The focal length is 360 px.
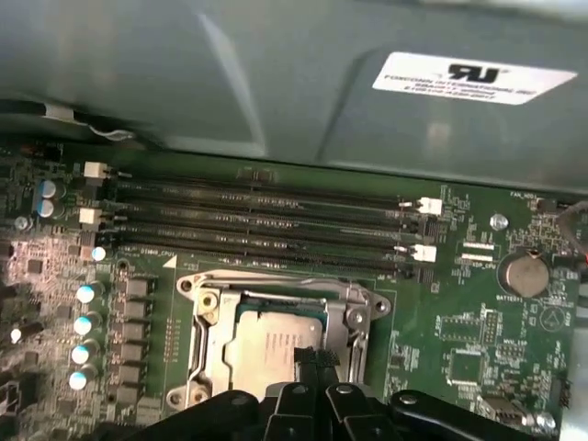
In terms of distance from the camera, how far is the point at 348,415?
10.0 centimetres

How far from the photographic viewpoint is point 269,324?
0.562ft

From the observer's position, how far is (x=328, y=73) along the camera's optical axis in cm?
7.0

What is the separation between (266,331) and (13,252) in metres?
0.132

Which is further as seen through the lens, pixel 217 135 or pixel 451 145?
pixel 217 135

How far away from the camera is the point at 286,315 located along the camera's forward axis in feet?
0.562

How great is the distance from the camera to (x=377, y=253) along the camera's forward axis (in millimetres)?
176

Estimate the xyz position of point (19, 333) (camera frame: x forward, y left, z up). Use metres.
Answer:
(0.168, 0.128, -0.051)

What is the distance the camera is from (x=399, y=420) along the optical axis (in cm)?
10.6

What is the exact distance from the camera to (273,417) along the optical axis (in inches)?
3.64

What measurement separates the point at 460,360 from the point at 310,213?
105mm

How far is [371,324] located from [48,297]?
16.2 cm

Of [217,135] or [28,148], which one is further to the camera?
[28,148]

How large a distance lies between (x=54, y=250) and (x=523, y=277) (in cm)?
22.9

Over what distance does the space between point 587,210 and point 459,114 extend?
143mm

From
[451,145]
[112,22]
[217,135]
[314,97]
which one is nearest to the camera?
[112,22]

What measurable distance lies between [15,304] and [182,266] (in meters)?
0.086

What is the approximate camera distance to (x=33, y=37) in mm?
75

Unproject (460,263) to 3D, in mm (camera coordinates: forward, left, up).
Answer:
(179, -83, -19)

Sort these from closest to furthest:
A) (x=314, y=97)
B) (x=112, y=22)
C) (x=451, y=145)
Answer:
(x=112, y=22) → (x=314, y=97) → (x=451, y=145)

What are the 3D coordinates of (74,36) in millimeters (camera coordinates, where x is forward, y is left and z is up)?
(72, 44, 38)

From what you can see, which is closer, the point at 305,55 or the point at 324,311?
the point at 305,55

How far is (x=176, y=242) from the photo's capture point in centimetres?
17.8
